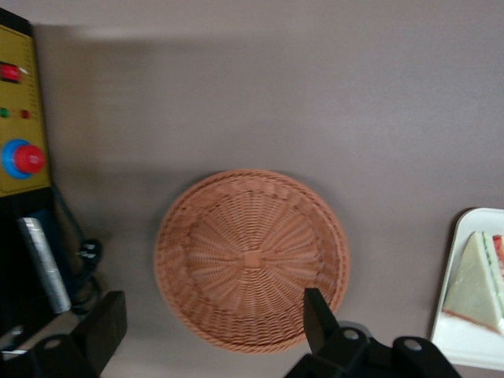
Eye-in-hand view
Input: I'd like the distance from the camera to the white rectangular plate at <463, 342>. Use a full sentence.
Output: Measured from the camera, the white rectangular plate at <463, 342> is 50.2 centimetres away.
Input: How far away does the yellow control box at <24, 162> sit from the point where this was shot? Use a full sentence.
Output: Measured from the camera, the yellow control box at <24, 162> is 43.6 centimetres away.
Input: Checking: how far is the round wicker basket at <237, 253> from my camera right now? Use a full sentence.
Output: In this image, the depth of the round wicker basket at <237, 253> is roughly 49.8 centimetres.
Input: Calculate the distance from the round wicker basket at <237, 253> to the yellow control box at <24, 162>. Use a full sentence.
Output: The distance of the round wicker basket at <237, 253> from the yellow control box at <24, 162> is about 34.1 centimetres.
